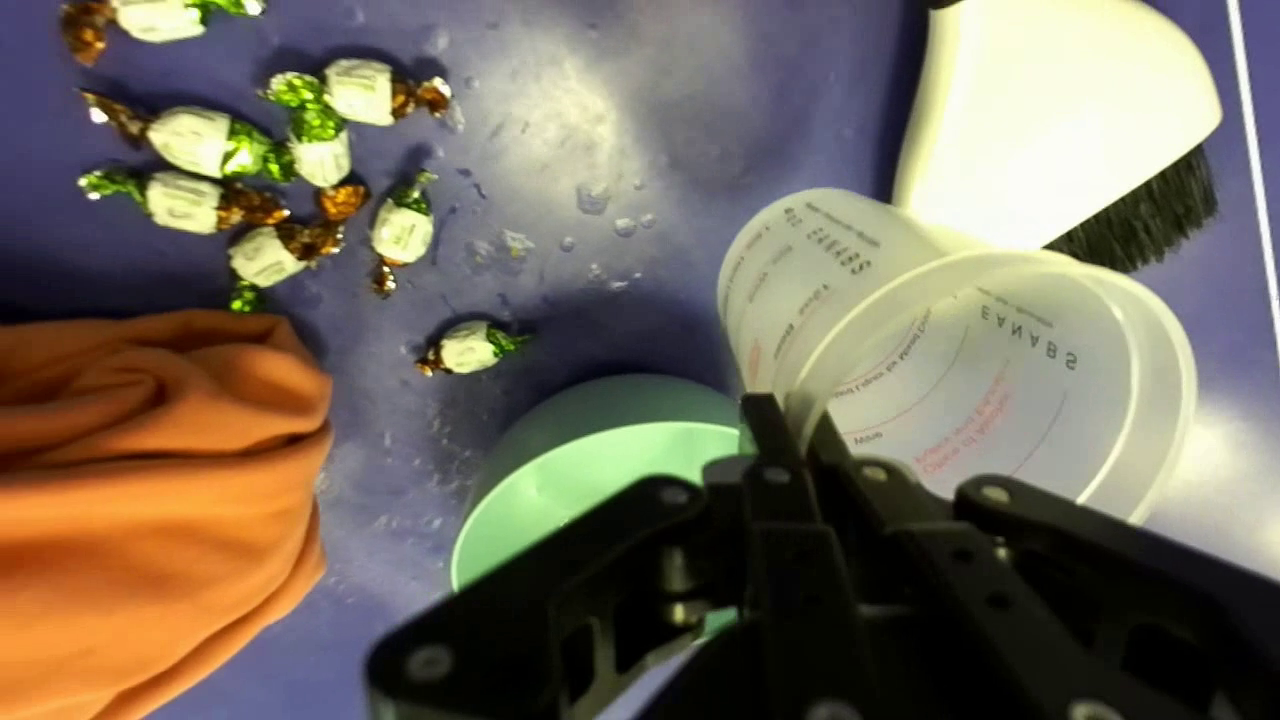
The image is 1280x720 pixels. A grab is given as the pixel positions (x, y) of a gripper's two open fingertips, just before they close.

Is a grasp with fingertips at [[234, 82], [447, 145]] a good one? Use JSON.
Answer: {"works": false, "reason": "slips"}

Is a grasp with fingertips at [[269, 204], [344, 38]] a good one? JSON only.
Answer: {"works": false, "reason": "slips"}

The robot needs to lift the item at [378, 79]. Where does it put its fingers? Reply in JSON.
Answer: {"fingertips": [[336, 21], [387, 155]]}

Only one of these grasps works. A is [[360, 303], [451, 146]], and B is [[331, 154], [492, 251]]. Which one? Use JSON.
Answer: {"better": "A", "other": "blocked"}

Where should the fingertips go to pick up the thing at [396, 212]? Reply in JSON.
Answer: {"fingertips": [[357, 306], [451, 140]]}

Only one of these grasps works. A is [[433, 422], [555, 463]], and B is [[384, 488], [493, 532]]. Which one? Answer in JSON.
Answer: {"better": "A", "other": "off_balance"}

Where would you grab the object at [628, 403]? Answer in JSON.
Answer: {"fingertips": [[453, 405], [563, 457]]}

